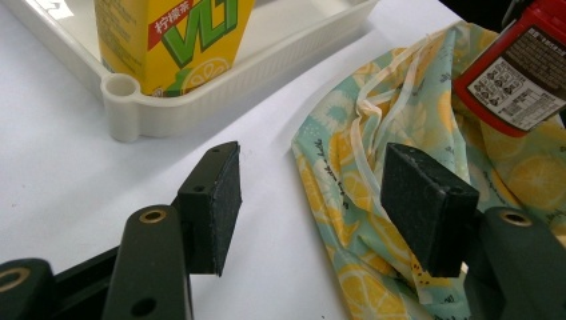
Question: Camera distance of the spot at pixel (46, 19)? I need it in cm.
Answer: Somewhere near 13.7cm.

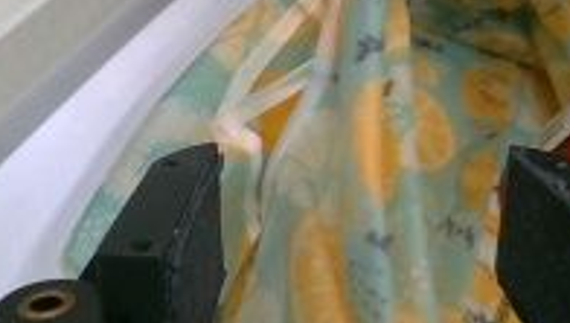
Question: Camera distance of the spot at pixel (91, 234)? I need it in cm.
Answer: Somewhere near 17.6cm.

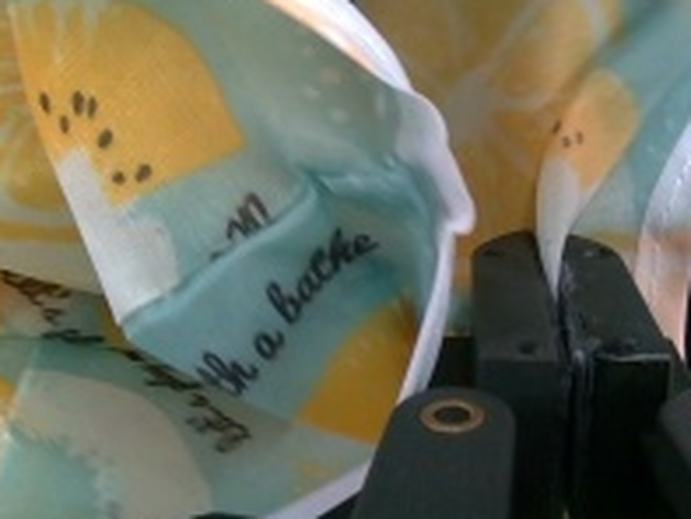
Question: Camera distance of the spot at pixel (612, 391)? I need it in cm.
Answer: Somewhere near 7.7cm.

